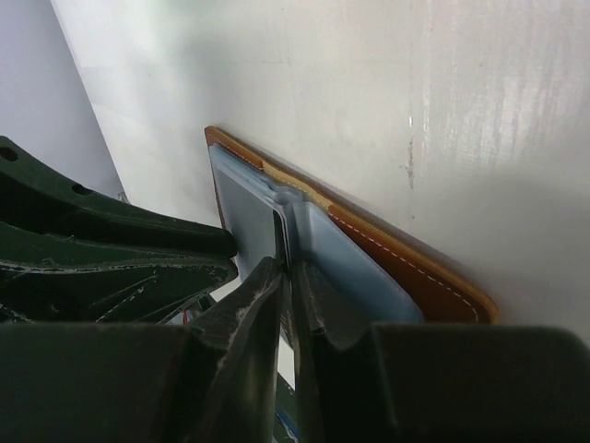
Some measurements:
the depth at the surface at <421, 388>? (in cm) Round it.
That's 3 centimeters.

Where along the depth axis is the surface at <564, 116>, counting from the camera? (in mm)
Somewhere near 60 millimeters.

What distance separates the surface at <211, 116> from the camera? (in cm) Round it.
Approximately 18 centimeters.

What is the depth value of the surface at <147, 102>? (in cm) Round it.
27 centimeters from the camera.

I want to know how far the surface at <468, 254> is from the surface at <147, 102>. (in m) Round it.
Approximately 0.26 meters.

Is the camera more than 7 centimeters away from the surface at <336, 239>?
Yes.

